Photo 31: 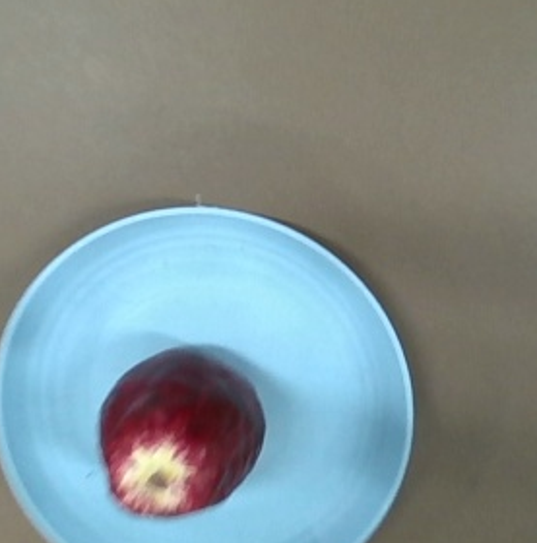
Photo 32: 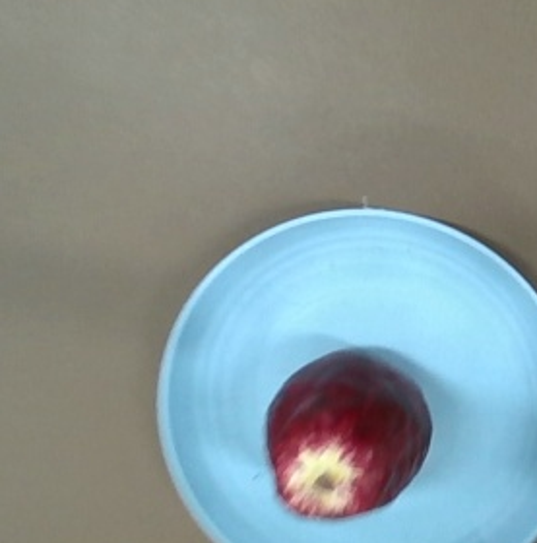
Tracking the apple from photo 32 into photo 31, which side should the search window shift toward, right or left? left
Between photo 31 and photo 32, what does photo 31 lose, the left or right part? left
